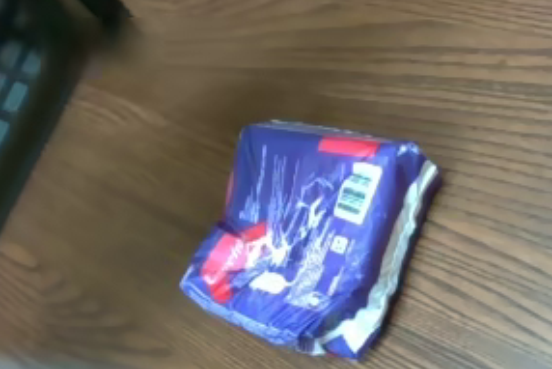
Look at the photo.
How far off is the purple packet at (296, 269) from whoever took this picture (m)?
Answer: Somewhere near 0.355 meters.
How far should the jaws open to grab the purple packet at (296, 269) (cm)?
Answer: Looks like 11.8 centimeters.
